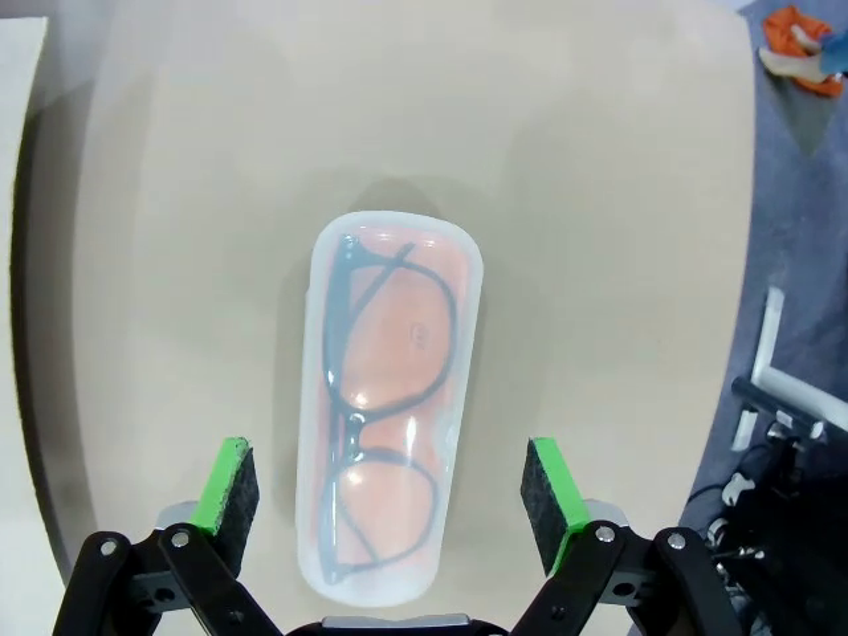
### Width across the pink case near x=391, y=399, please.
About 0.069 meters.

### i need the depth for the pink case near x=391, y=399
About 0.198 meters.

